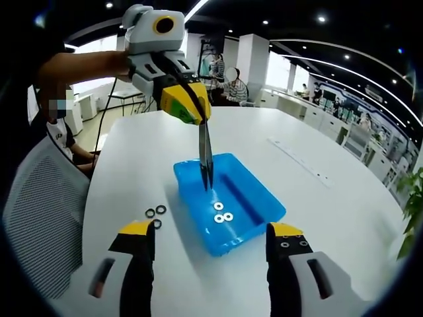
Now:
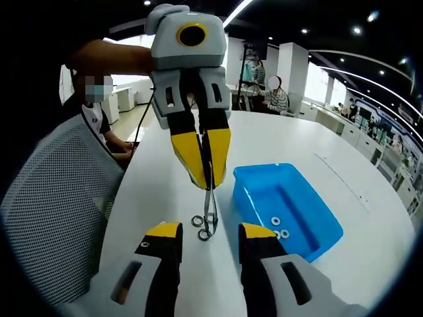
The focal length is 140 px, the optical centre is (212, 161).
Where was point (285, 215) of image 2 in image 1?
[228, 200]
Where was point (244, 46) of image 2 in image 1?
[202, 42]
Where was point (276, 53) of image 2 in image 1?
[235, 46]
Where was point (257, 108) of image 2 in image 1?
[216, 101]
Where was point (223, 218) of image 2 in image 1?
[171, 211]
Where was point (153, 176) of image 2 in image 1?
[113, 181]
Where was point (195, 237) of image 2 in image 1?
hidden
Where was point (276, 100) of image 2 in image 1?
[235, 91]
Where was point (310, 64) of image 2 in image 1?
[271, 53]
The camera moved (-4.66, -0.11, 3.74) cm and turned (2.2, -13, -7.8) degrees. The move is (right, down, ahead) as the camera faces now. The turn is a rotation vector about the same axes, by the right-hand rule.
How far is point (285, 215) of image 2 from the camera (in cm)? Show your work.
In image 1: (228, 200)
Lens distortion: too large to triangulate
Depth by eye ≈ 19.7 cm
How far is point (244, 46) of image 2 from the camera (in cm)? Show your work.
In image 1: (202, 42)
Lens distortion: too large to triangulate
Depth by eye ≈ 141.5 cm
